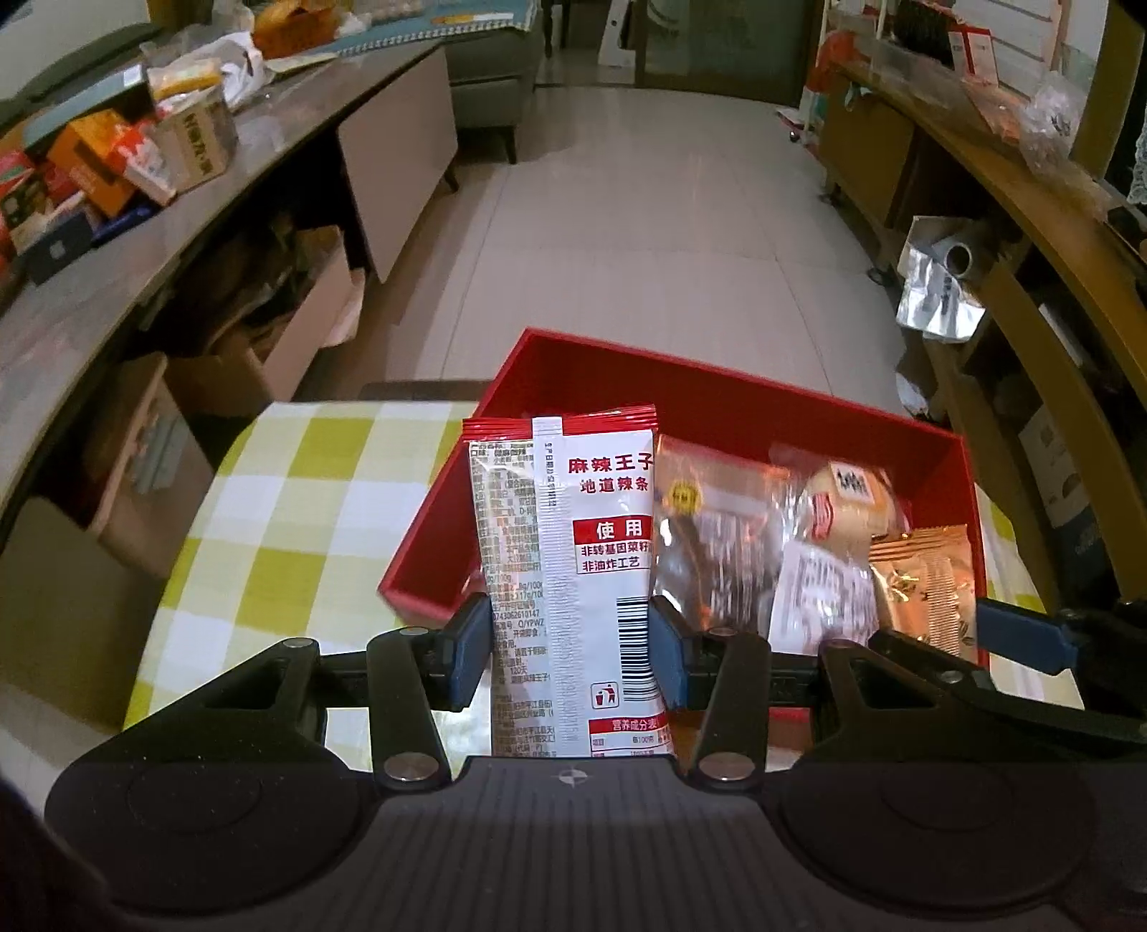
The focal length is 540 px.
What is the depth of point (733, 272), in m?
0.882
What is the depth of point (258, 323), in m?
0.545
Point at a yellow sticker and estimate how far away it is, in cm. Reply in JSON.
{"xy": [682, 496], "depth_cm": 26.1}
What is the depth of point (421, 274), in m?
0.893
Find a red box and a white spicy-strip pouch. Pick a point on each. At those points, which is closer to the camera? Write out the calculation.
Red box: at (555, 373), depth ≈ 32.5 cm
White spicy-strip pouch: at (563, 490), depth ≈ 15.0 cm
Compare the depths: 15.0 < 32.5
Closer: white spicy-strip pouch
